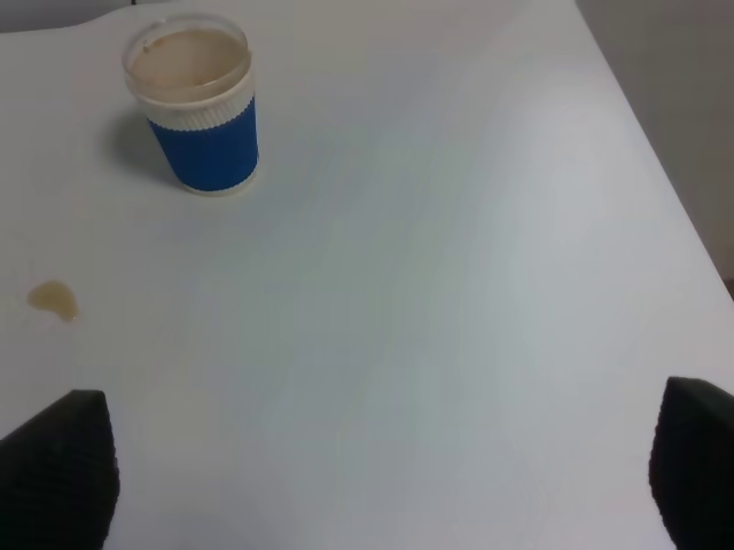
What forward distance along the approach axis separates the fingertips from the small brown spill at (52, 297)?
27.9 cm

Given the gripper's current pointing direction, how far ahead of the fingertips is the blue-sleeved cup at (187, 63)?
35.9 cm

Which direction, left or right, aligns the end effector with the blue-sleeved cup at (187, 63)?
left

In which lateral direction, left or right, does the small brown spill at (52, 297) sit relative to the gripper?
left

